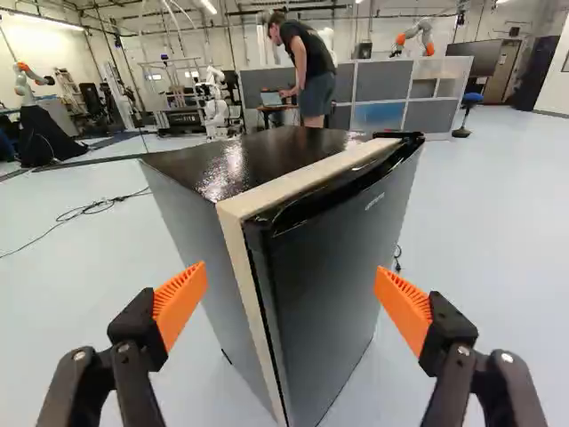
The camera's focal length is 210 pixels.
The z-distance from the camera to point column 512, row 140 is 12 ft.
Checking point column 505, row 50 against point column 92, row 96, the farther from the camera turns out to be point column 505, row 50.
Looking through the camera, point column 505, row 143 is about 11 ft away.
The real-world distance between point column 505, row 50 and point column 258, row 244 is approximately 32 ft.
